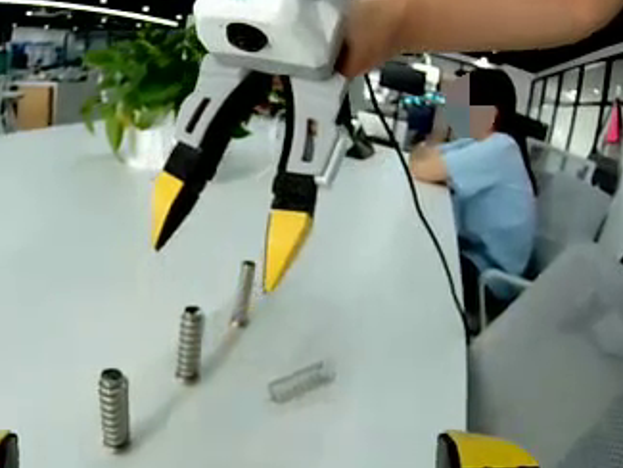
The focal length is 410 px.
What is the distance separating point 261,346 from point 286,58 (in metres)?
0.218

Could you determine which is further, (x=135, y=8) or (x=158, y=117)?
(x=135, y=8)

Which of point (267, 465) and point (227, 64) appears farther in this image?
point (227, 64)

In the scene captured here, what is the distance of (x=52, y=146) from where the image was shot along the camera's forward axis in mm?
816

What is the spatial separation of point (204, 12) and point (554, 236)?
60.34 inches

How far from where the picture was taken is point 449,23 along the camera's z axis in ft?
0.845

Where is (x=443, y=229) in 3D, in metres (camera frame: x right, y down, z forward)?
(0.257, -0.012, 0.757)

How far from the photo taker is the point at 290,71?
22.0cm

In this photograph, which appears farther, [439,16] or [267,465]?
[439,16]

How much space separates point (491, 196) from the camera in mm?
1132

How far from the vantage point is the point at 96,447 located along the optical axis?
7.21 inches

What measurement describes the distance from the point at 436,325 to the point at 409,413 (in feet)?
0.496

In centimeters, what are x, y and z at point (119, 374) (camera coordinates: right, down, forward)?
(-9.1, 6.9, 17.2)

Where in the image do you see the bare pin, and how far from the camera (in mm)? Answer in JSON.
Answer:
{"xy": [246, 292], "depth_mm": 322}

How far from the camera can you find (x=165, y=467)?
0.189 meters

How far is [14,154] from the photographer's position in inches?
27.96

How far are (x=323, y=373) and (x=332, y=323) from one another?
0.085 metres

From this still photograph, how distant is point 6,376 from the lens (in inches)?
8.03
